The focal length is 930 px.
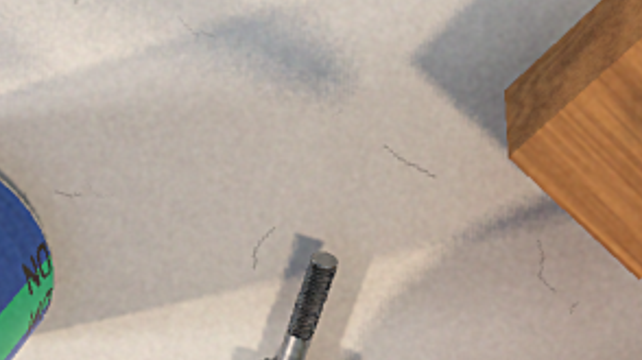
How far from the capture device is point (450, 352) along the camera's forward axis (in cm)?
20.7

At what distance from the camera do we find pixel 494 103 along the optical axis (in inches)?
7.11

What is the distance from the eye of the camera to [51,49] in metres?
0.191

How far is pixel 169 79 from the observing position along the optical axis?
189mm

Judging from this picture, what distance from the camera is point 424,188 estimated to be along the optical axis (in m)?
0.191

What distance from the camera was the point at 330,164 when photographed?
7.55 inches

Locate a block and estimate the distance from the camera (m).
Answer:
(638, 129), 0.144 m

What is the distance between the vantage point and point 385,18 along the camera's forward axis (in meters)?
0.177

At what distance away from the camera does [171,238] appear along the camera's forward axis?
0.205 m
